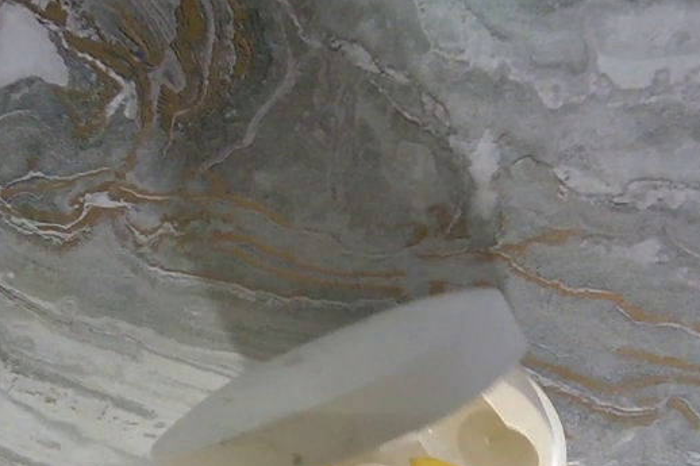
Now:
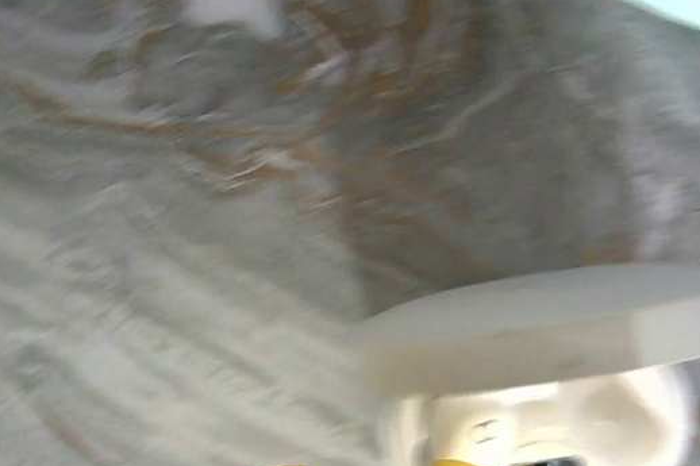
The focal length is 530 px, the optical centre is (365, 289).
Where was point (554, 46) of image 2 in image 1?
[330, 21]
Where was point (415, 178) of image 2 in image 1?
[229, 191]
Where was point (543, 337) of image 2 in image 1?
moved
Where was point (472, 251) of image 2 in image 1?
[301, 252]
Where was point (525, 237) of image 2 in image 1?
[349, 226]
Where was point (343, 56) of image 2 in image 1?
[131, 85]
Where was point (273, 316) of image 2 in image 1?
[138, 352]
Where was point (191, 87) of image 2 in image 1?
[8, 150]
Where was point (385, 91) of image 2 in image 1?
[179, 110]
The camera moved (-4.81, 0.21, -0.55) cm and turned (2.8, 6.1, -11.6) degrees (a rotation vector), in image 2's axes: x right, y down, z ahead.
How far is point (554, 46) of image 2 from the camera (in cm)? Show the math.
Same point in image 1: (330, 21)
Lens distortion: small
Corrected for the turn = (330, 21) rotated by (-2.8, -6.1, 11.6) degrees = (326, 44)
Parallax in x = 326 - 554 = -228 px
Pixels from centre = 326 - 365 = -39 px
Depth = (focal length × move right - pixels from centre × move ahead) / parallax = (530 × (-4.81) - (-39) × (-0.55)) / (-228) = (-2549.3 - 21.45) / (-228) = -2570.75 / (-228) = 11.3 cm
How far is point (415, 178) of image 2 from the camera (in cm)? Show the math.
Same point in image 1: (229, 191)
Lens distortion: small
Corrected for the turn = (229, 191) rotated by (-2.8, -6.1, 11.6) degrees = (190, 183)
Parallax in x = 190 - 415 = -225 px
Pixels from centre = 190 - 365 = -175 px
Depth = (focal length × move right - pixels from centre × move ahead) / parallax = (530 × (-4.81) - (-175) × (-0.55)) / (-225) = (-2549.3 - 96.25) / (-225) = -2645.55 / (-225) = 11.8 cm
